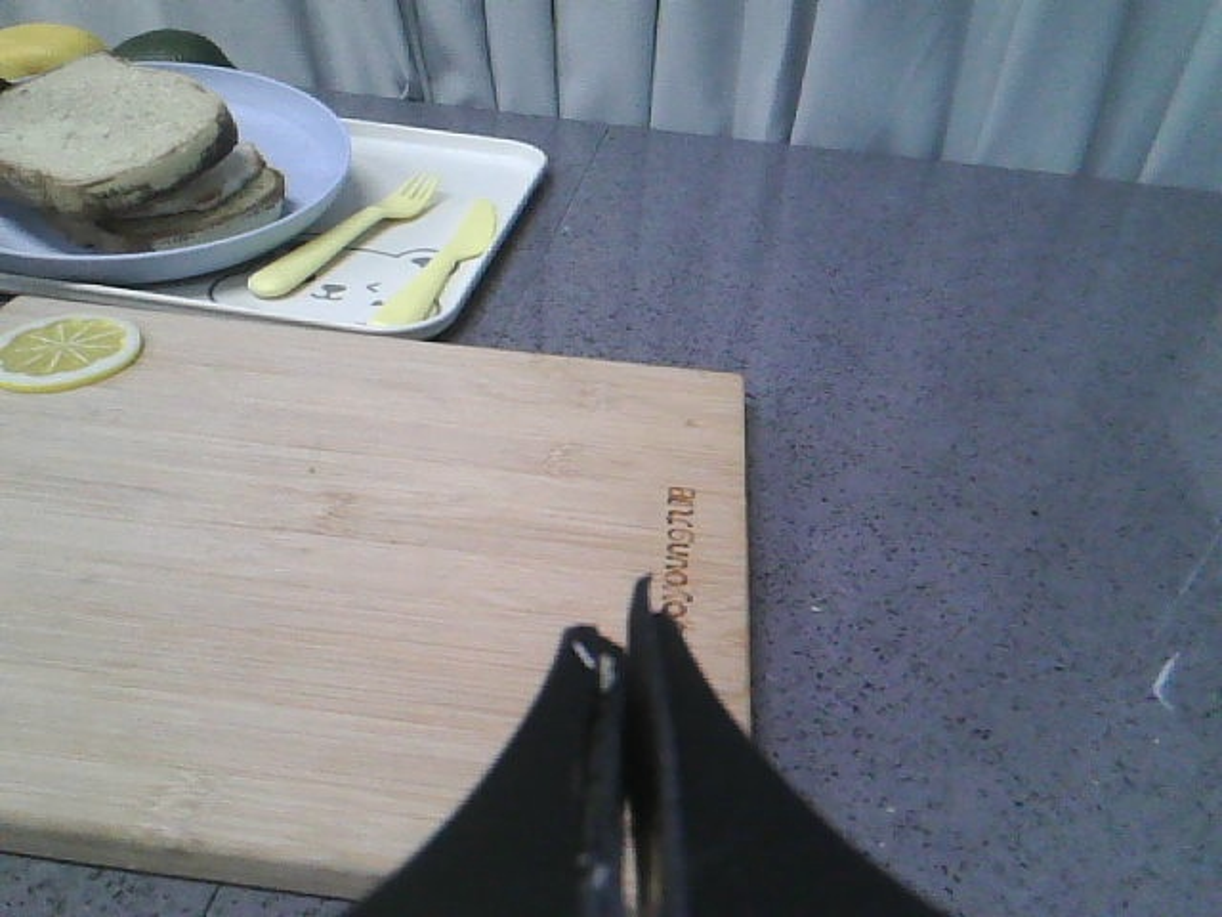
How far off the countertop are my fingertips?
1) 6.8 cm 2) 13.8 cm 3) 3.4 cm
2)
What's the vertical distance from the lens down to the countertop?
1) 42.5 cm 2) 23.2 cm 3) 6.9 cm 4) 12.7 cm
2)
